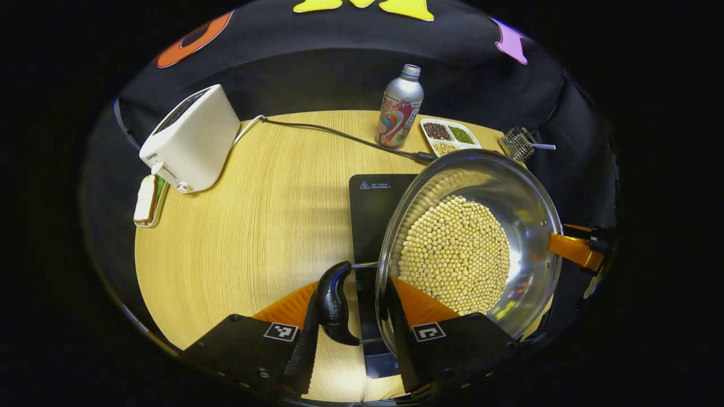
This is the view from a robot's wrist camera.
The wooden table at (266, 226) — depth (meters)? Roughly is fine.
I'd estimate 0.26 m.
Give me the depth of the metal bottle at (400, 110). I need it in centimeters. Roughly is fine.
It's about 24 cm away.
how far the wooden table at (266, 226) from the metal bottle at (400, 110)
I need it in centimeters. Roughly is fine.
30 cm or so.
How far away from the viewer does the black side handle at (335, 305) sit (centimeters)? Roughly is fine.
It's 10 cm away.
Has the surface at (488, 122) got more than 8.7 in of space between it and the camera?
yes
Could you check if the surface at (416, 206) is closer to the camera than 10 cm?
no
